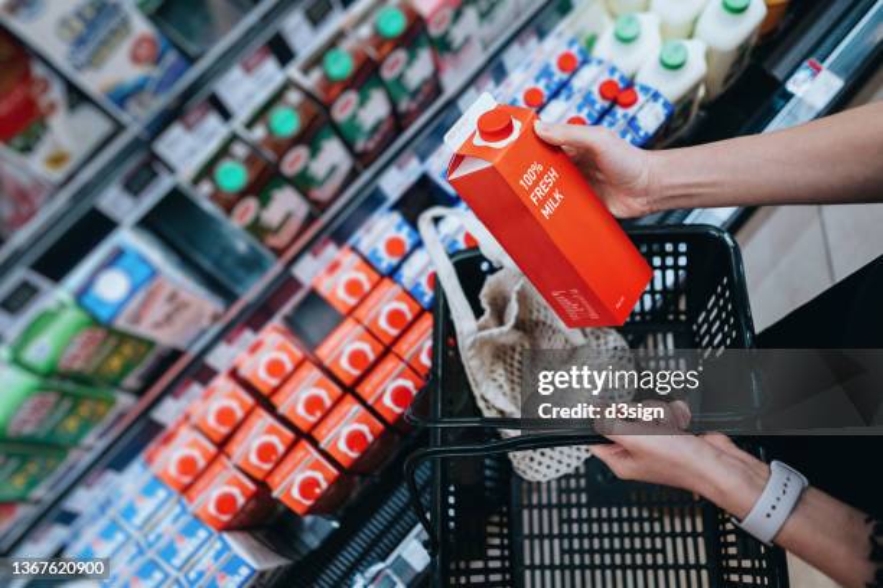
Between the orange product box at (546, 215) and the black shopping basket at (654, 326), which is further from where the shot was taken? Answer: The black shopping basket.
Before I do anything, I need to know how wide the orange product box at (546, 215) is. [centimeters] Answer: It's about 8.5 cm across.
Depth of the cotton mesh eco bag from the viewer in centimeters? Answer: 90.6 cm.
